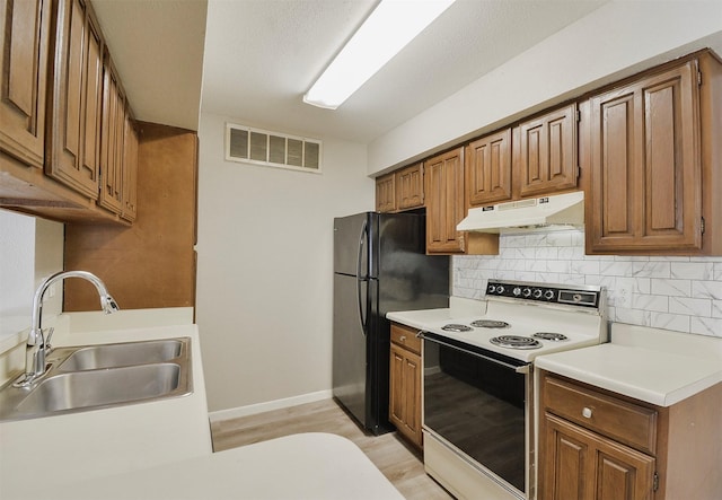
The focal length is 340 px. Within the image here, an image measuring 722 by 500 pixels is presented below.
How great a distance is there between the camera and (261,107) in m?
2.66

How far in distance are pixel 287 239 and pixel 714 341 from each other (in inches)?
109

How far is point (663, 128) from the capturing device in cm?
143

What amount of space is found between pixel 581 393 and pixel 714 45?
1.46 metres

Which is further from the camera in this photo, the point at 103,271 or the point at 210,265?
the point at 210,265

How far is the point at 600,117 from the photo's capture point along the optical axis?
164cm

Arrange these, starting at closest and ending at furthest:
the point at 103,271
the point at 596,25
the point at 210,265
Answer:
the point at 596,25, the point at 103,271, the point at 210,265

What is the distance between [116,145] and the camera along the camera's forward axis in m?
1.49

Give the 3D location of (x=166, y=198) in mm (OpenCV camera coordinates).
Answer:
(-1208, -322, 2125)

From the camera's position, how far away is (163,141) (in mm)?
2107

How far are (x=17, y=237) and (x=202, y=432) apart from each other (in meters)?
1.29

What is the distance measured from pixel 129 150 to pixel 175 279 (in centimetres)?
78

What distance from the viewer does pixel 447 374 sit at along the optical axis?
6.64ft

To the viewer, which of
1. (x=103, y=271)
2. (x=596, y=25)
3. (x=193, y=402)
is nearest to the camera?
(x=193, y=402)

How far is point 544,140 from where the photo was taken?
190 cm

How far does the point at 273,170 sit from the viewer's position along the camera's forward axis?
306 centimetres

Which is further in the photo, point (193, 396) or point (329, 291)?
point (329, 291)

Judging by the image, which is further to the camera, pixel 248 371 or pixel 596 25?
pixel 248 371

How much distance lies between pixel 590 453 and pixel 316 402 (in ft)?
7.70

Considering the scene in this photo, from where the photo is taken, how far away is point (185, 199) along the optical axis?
7.09 feet

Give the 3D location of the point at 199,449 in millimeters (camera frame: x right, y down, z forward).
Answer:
(-386, 476, 815)

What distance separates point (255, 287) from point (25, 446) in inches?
84.7

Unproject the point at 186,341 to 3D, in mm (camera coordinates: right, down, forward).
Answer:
(-897, 470, 1763)
